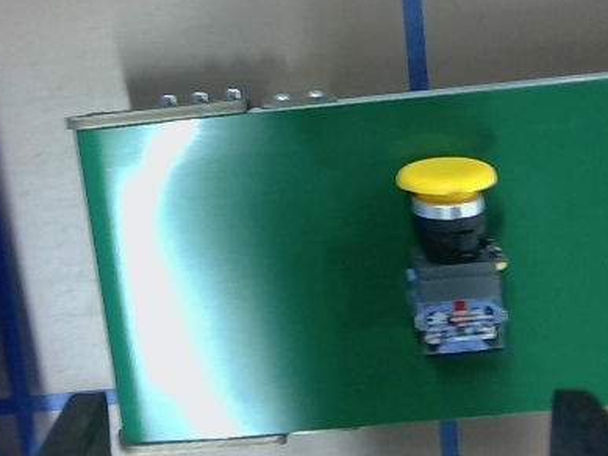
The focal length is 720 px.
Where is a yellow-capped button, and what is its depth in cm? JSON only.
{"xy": [441, 178], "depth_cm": 30.0}
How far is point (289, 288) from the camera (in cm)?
32.9
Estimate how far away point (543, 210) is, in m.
0.321
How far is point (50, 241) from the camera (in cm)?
40.1
